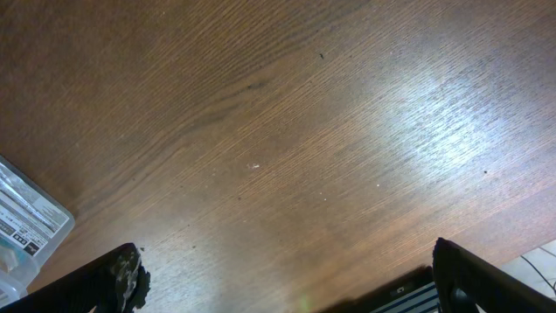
please estimate depth for the surface at (289,295) Answer: I'd estimate 0.384 m.
Please report the distance between the lens and the surface at (302,185). Answer: The depth is 0.305 m.
Estimate how far from the lens the surface at (122,55) is. Answer: Approximately 0.238 m.
Under 0.48 m from the camera, the surface at (326,21)? Write 1 for yes and 0 for no. Answer: 1
What distance separates the surface at (376,237) from the surface at (122,55)? Answer: Just about 0.329 m.
Which has the lower depth value, the surface at (511,114) or the surface at (276,11)? Answer: That would be the surface at (276,11).
How far from the surface at (511,114) is the surface at (302,185)? Answer: Around 0.220 m, point to point.
I need to know if the surface at (376,237) is closer than 0.2 m to the camera. Write 1 for yes and 0 for no. Answer: 0
